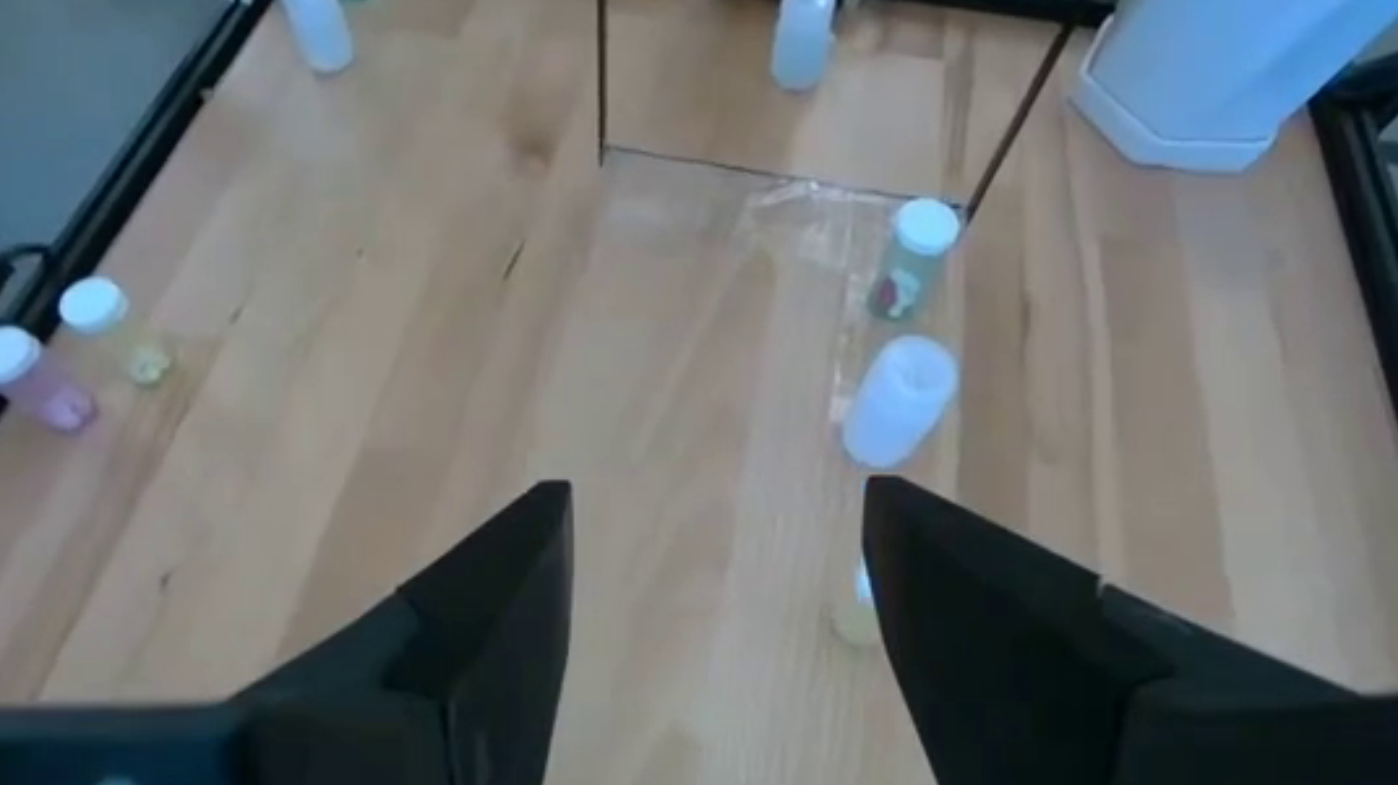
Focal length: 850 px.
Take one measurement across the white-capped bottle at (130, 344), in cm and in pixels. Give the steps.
Physical size: about 6.7 cm
Edges: (71, 285), (163, 377)
Size in the image = sqrt((163 - 71)^2 + (377 - 285)^2) = 130 px
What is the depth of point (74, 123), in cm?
169.8
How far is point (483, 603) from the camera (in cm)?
7.1
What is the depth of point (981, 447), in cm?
43.0
